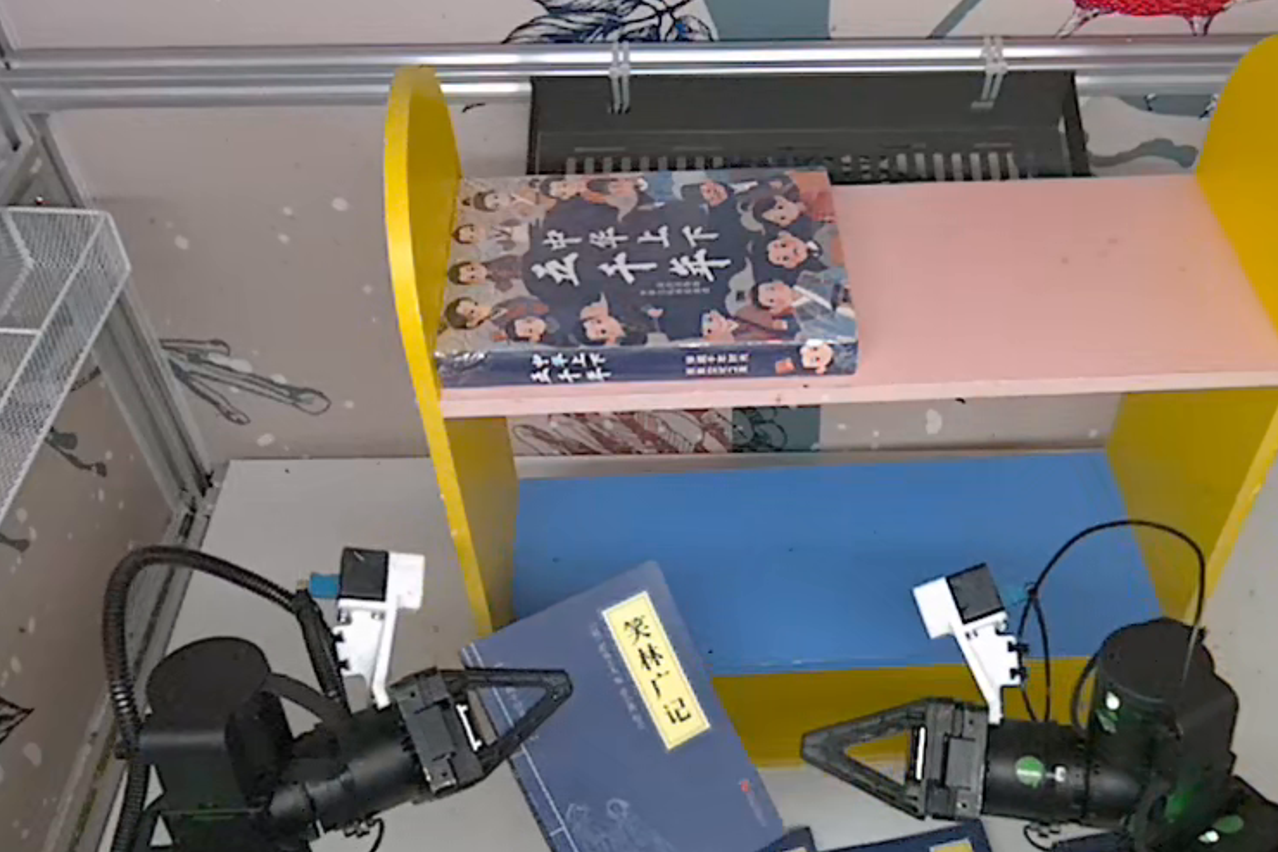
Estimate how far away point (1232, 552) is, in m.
0.847
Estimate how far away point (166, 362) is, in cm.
116.7
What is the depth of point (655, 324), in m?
0.702
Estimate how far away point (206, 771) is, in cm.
59.0
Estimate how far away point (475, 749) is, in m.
0.690
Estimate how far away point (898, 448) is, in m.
1.256
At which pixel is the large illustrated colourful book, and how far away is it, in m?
(589, 277), 0.729 m
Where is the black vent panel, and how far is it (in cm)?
(983, 133), 95.3 cm
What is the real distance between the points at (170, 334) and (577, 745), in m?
0.668
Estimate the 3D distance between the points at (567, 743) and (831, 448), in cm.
60.4
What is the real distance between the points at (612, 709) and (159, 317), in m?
0.669
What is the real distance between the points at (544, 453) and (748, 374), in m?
0.585
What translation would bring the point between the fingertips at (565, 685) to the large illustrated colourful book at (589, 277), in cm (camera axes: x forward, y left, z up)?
-0.8, -1.5, 23.7
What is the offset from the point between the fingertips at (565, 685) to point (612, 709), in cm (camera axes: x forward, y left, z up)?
0.8, -2.7, -1.5
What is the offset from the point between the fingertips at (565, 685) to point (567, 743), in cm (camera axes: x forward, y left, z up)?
-0.9, -0.2, -3.3
